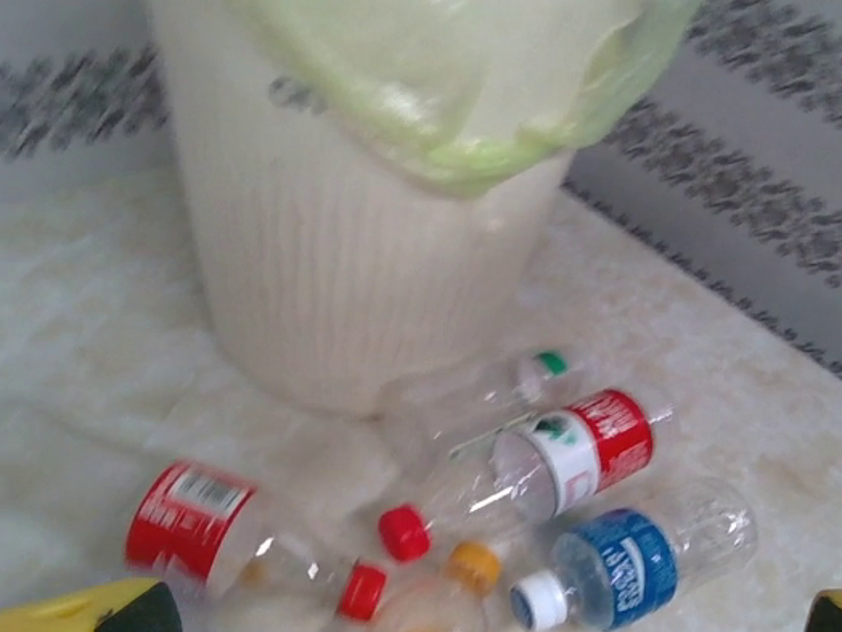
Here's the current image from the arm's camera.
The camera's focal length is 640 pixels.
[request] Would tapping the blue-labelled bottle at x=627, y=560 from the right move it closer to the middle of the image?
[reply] yes
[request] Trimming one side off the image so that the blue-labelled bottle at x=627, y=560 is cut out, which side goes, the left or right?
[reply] right
